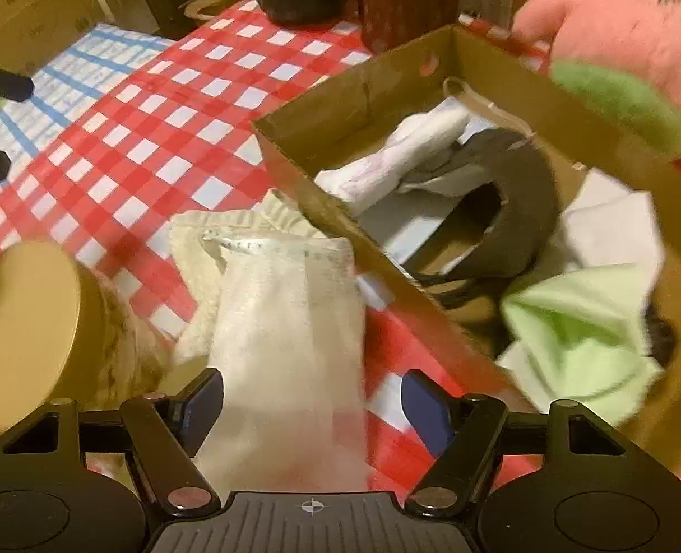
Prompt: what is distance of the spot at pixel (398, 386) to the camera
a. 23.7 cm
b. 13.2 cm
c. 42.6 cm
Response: a.

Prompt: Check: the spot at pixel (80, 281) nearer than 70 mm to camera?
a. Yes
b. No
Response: b.

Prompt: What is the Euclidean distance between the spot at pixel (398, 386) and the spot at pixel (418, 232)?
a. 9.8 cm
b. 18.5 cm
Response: a.

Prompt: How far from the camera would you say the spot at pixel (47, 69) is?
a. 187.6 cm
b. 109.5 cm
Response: b.

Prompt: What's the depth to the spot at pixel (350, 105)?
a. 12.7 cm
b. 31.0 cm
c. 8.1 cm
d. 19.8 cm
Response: b.

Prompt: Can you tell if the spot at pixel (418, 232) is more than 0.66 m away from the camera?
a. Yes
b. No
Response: b.

